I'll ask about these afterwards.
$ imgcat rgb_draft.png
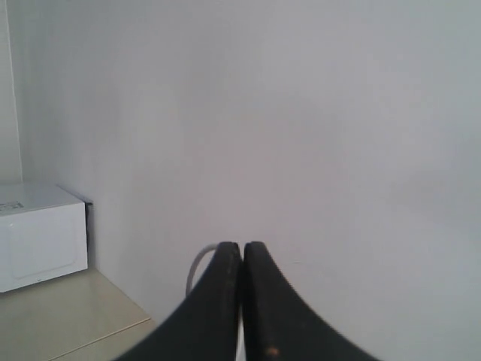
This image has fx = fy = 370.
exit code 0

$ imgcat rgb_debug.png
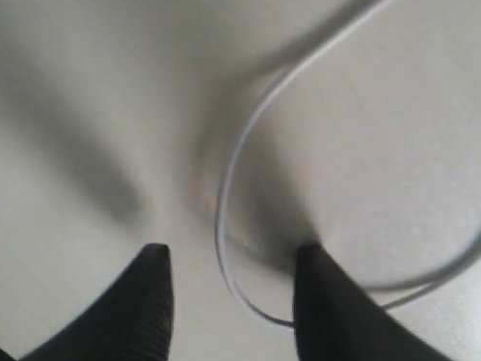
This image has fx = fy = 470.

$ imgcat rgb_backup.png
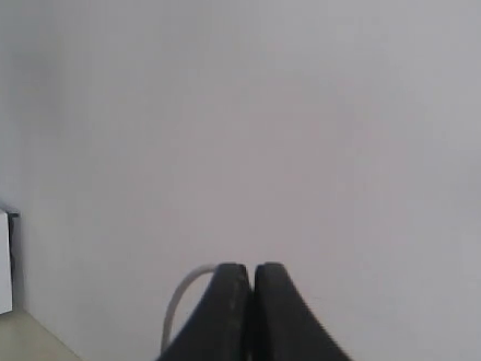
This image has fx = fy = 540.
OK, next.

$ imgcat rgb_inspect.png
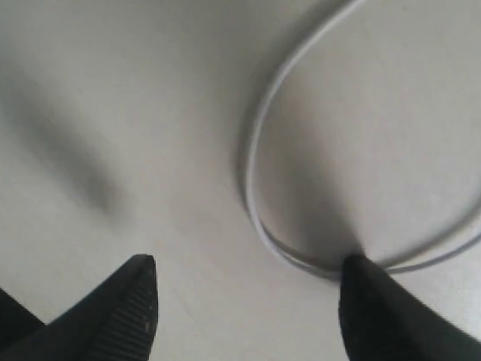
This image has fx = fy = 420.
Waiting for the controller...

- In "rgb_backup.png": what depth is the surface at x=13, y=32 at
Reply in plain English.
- The camera is 114.3cm from the surface at x=13, y=32.
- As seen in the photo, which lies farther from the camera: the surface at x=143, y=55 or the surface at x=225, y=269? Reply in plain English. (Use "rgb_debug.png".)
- It's the surface at x=225, y=269.
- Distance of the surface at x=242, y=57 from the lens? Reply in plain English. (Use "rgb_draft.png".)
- Depth: 64.9cm.
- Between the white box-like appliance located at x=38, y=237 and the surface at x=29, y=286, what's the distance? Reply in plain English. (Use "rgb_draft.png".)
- It comes to 16.7cm.
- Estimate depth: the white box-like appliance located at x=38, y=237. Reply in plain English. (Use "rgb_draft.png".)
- 120.5cm from the camera.
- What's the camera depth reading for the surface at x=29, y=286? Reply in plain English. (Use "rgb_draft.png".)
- Roughly 121.5cm from the viewpoint.
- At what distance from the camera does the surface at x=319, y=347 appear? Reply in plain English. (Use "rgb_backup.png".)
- Around 8.4cm.
